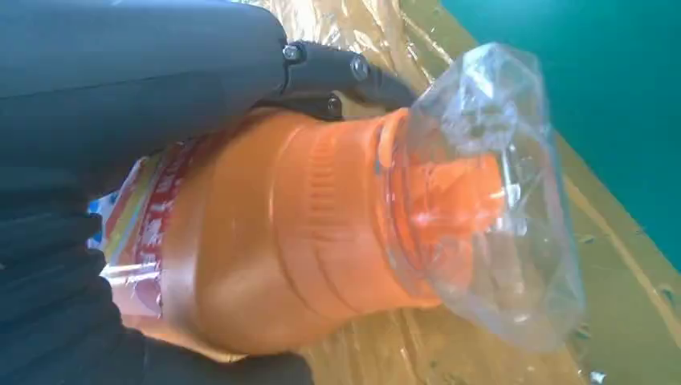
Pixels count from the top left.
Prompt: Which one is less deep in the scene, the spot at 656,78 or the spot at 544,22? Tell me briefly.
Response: Going with the spot at 656,78.

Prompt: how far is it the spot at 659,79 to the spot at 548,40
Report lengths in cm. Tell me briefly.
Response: It comes to 4.3 cm.

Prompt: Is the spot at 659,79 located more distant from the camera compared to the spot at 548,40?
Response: no

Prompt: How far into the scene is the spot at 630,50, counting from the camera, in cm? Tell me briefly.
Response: Somewhere near 12.1 cm.

